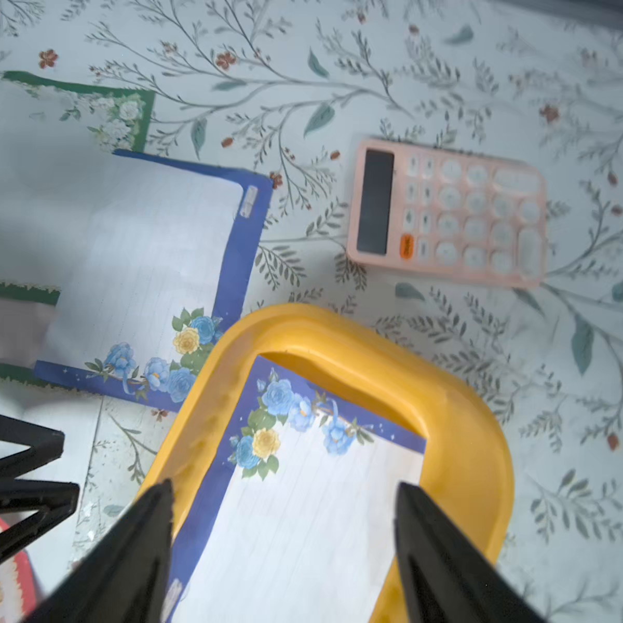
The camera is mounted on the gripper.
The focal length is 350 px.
Query: Which way should the camera turn, right or left, for the pink calculator to leave the frame before whatever is at the centre of the current view does?
A. right
B. left
Result: B
Query: Which way should the pink calculator slide to reach the nearer side edge of the photo, right or left?
A. left
B. right
Result: B
